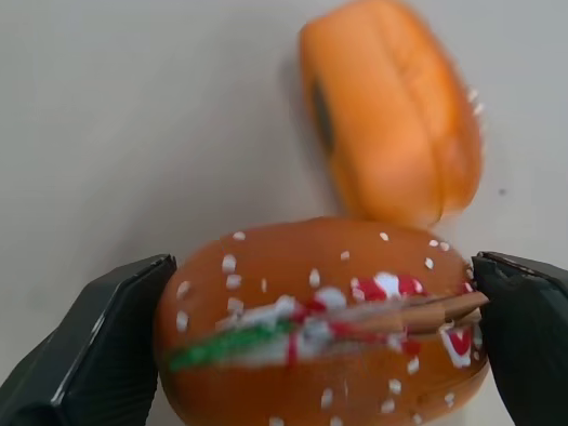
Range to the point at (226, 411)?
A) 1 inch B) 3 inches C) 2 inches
B
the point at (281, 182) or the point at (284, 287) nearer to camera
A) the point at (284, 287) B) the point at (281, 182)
A
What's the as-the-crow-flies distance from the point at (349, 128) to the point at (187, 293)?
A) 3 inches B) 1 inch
A
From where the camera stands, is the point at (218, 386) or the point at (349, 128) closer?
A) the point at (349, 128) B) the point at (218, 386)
B
